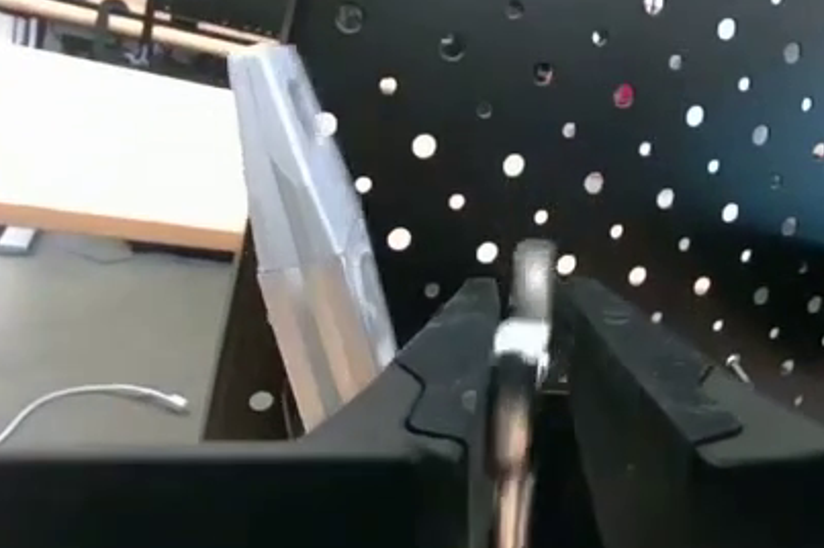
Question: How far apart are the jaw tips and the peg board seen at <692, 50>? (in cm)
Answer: ~10.7 centimetres

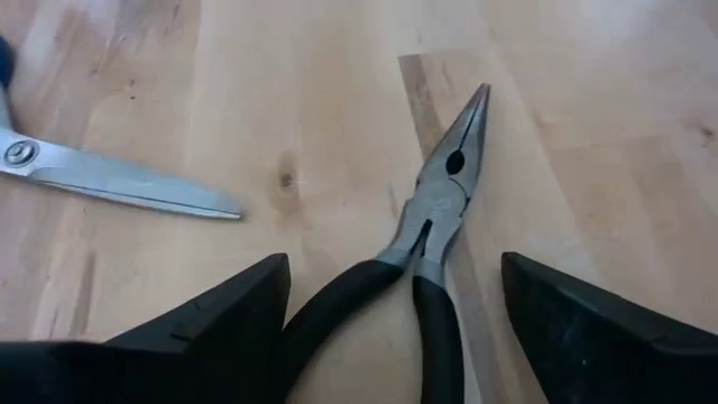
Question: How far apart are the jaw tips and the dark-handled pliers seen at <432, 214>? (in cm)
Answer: ~2.1 centimetres

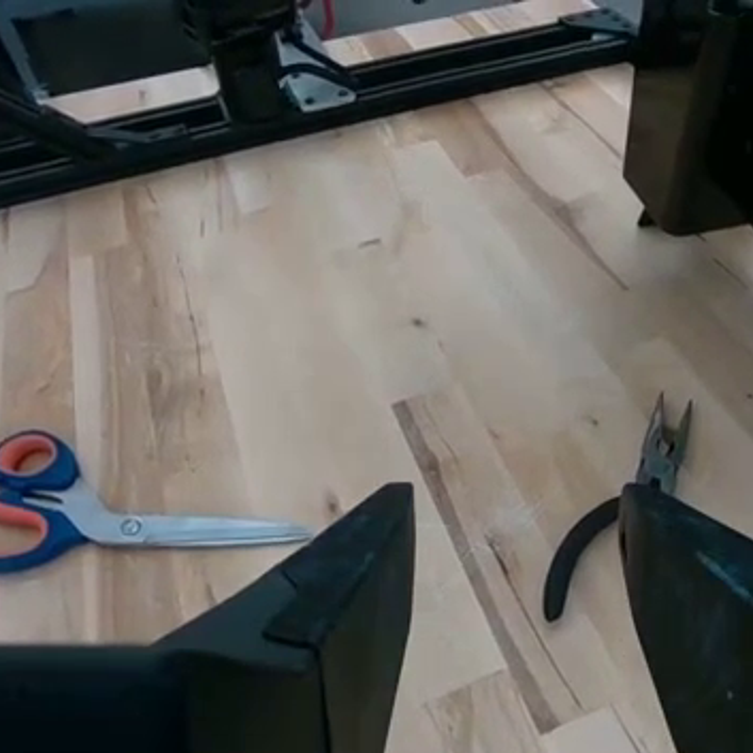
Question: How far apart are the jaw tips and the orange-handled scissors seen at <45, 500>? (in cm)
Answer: ~34.3 centimetres

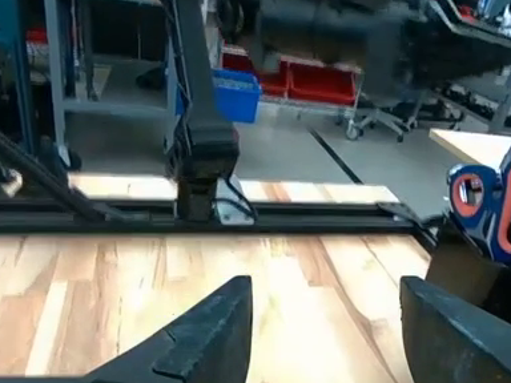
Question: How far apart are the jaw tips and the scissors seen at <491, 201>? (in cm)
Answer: ~33.1 centimetres

